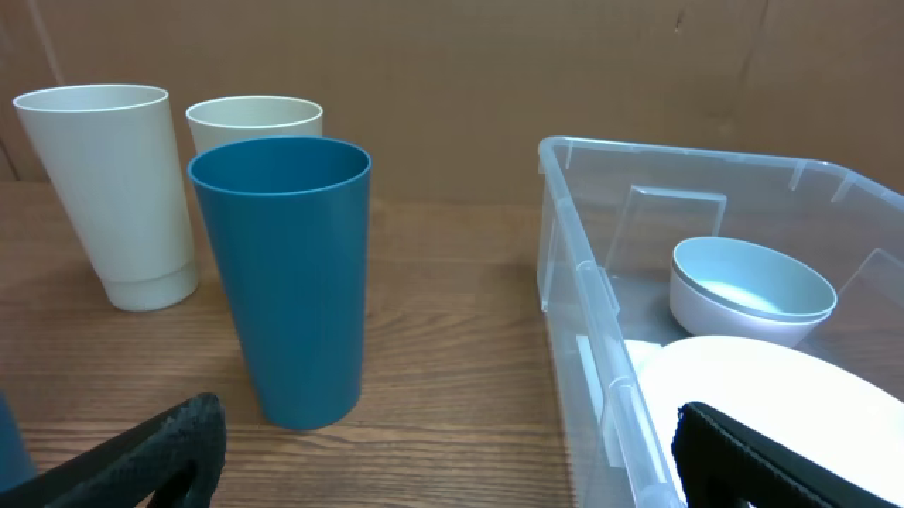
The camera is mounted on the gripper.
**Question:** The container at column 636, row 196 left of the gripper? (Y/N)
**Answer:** N

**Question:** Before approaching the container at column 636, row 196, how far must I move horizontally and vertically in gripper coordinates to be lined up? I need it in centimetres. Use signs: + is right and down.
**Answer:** 17, 7

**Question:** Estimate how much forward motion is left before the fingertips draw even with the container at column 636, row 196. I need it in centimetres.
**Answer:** 34

